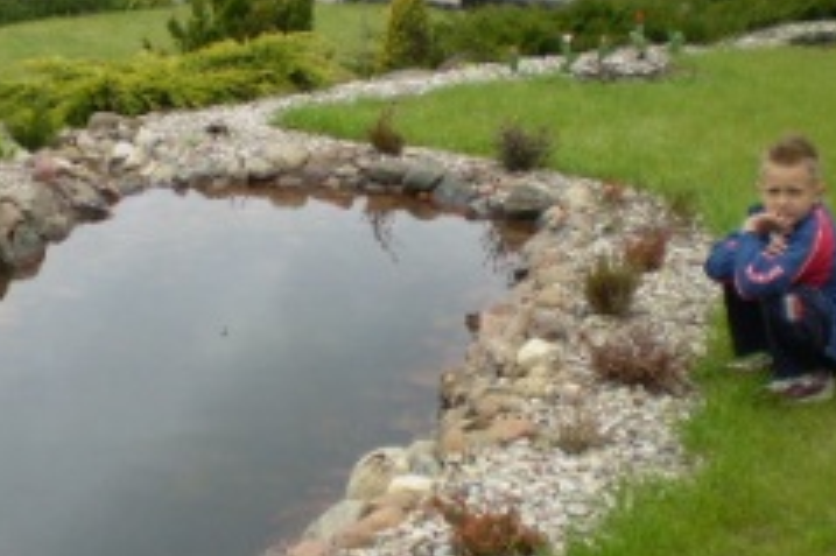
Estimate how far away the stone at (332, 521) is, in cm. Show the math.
Opposite edges: (301, 539), (364, 503)
True size ≈ 30.9 cm
Apparent size = √((364 − 301)² + (539 − 503)²) = 73 px
Focal length ≈ 1230 px
Distance from the camera = focal length × true size / apparent size = 1230 × 30.9 / 73 = 520.6 cm
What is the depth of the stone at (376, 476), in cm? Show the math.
Opposite edges: (346, 499), (400, 446)
True size ≈ 34.5 cm
Apparent size = √((400 − 346)² + (499 − 446)²) = 76 px
Distance from the camera = focal length × true size / apparent size = 1230 × 34.5 / 76 = 558.4 cm
